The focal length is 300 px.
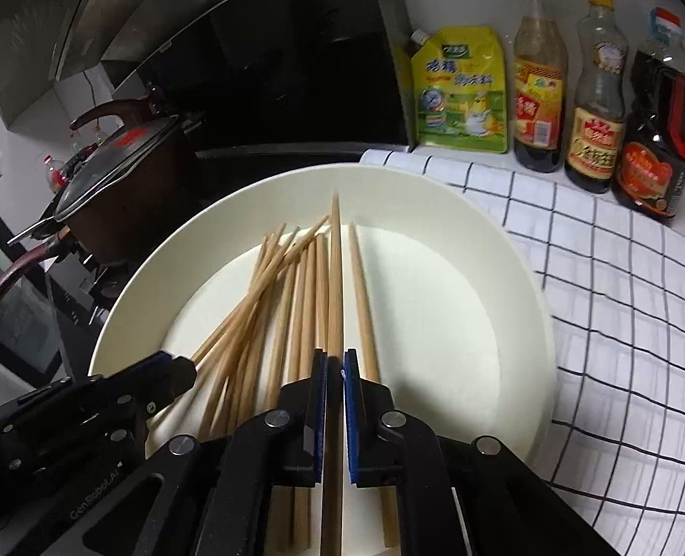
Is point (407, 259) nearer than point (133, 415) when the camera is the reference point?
No

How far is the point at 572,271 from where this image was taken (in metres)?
0.20

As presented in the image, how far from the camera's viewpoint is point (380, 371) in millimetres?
174

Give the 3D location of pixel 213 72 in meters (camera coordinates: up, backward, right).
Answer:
(0.375, -0.417, -0.229)

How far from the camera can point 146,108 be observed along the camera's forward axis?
0.27 metres

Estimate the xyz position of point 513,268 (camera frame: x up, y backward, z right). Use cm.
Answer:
(0.6, -13.9, 8.8)

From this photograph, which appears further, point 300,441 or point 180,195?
point 180,195

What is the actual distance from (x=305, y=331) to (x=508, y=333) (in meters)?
0.13

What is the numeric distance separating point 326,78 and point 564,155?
33.3cm

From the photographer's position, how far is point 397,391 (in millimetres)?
164

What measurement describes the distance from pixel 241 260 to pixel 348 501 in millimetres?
220

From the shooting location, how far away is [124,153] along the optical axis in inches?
8.46

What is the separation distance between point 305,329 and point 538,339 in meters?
0.14

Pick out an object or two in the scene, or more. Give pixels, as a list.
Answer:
- single chopstick [334, 300]

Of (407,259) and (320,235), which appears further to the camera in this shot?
(320,235)

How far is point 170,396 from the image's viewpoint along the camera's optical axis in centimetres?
12.0

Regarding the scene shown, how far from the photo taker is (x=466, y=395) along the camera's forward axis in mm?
151

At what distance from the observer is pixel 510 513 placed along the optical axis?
0.04m
